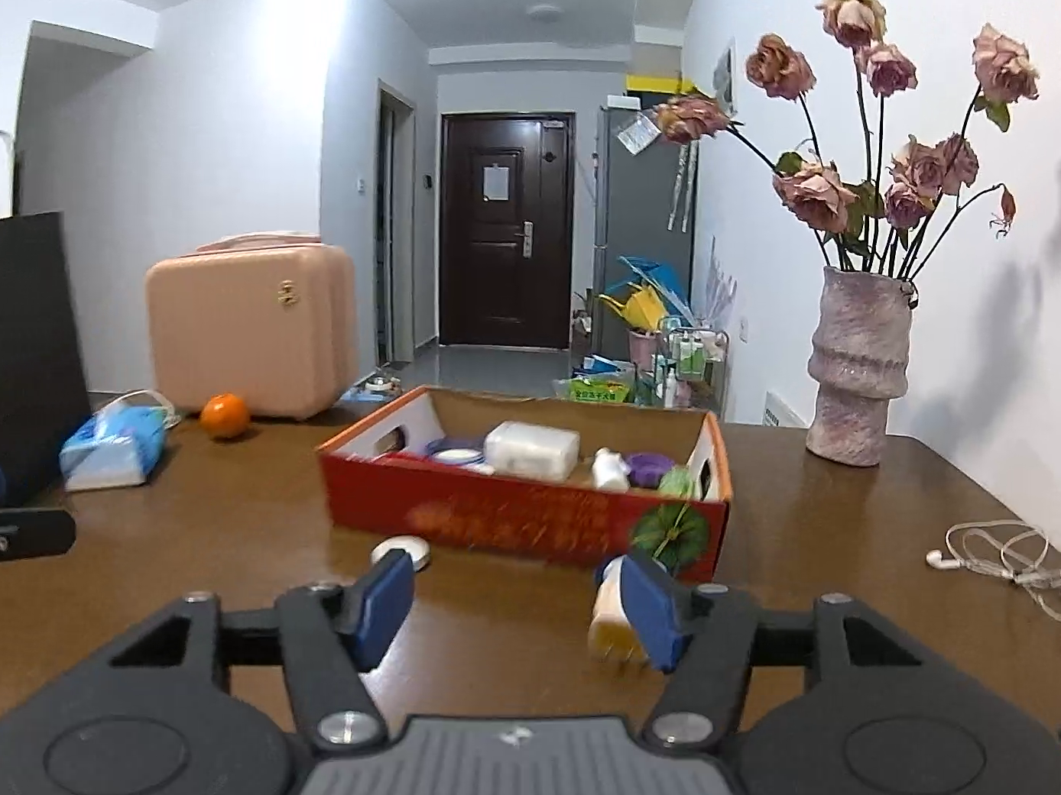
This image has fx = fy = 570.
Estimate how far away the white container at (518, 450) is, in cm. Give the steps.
Actual span ≈ 9.6 cm
Opposite edges: (485, 444), (577, 459)
Span in the image = √((577 − 485)² + (459 − 444)²) = 93 px
Depth = focal length × actual span / span in the image = 570 × 9.6 / 93 = 58.8 cm
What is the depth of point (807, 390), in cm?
132.6
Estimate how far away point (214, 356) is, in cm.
71.3
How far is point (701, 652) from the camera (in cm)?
7.7
